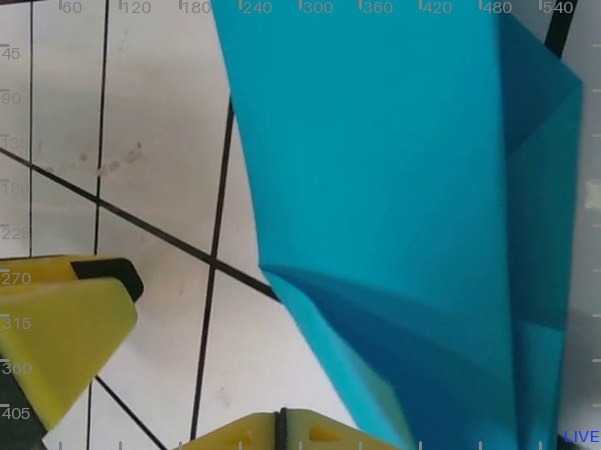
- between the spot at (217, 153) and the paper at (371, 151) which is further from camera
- The spot at (217, 153).
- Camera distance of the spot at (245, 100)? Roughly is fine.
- Roughly 6 inches.
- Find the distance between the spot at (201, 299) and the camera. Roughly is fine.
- Roughly 8 inches.
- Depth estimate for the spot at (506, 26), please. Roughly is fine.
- Roughly 4 inches.
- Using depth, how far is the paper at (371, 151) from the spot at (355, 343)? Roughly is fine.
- Roughly 2 inches.
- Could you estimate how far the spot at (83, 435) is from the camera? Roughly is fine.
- Roughly 11 inches.
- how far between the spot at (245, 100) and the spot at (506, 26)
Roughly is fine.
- Roughly 3 inches.
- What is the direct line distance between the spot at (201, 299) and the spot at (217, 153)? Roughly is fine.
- Roughly 2 inches.
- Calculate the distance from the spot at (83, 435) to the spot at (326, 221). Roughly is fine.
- Roughly 10 inches.
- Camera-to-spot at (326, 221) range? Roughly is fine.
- Roughly 5 inches.
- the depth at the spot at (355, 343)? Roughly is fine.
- Roughly 5 inches.
